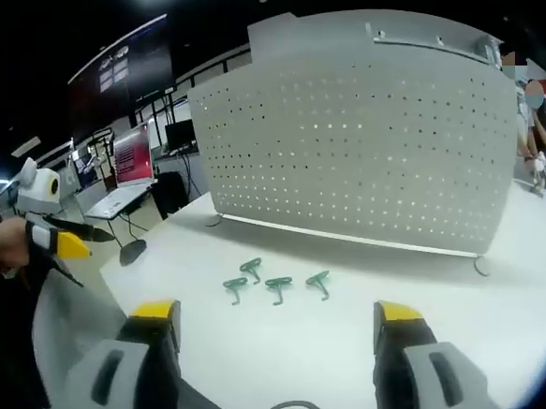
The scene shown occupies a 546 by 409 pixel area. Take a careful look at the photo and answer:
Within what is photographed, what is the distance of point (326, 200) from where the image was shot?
14.90 inches

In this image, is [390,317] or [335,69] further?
[335,69]

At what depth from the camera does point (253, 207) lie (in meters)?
0.487

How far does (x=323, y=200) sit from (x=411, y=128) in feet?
0.711

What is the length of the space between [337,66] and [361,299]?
1.208 ft

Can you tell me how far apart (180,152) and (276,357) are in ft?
9.426

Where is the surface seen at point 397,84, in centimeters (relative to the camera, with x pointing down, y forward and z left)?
(-18.5, 21.7, -18.9)

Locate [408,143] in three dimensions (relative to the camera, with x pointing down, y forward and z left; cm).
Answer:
(-9.9, 25.1, -21.6)

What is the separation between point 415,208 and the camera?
288 millimetres

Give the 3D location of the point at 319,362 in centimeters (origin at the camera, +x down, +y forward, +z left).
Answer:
(19.6, 18.2, -5.8)

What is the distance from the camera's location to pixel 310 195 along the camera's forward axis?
391mm

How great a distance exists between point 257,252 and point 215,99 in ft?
1.154

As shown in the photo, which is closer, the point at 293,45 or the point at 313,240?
the point at 313,240

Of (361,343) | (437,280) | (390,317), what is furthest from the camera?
(437,280)

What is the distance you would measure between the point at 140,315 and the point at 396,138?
0.362 metres

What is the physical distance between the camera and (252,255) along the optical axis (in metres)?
0.396

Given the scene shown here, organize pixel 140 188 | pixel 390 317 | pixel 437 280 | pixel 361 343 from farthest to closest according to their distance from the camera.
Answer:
1. pixel 140 188
2. pixel 437 280
3. pixel 361 343
4. pixel 390 317

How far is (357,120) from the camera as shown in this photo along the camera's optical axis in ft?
0.916

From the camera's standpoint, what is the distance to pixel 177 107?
437.2cm

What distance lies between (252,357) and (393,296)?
229 millimetres

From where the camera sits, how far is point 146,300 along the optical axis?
11.84 inches

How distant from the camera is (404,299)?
0.233 meters

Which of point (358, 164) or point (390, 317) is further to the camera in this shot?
point (358, 164)
